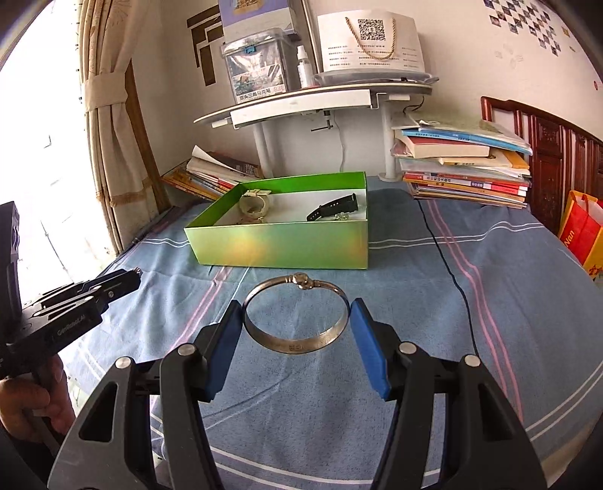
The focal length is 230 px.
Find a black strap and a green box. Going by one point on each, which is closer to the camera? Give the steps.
Black strap: at (344, 204), depth: about 42.2 cm
Green box: at (321, 244), depth: about 28.5 cm
Depths: 28.5 < 42.2
Closer to the camera: green box
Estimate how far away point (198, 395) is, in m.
0.06
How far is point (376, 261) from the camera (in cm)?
30.4
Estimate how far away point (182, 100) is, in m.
0.60
